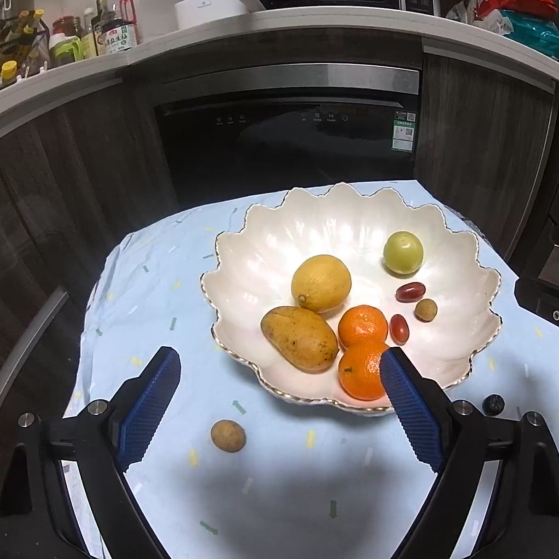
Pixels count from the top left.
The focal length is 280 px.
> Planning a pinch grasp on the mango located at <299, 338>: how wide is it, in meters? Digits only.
0.047
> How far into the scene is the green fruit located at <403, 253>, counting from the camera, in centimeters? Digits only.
28.6
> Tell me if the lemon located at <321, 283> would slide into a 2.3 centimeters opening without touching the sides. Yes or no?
No
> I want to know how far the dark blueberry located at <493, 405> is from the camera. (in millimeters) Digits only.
176
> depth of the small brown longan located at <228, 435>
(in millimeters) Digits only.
186
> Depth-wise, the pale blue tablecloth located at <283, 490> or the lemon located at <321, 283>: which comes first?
pale blue tablecloth
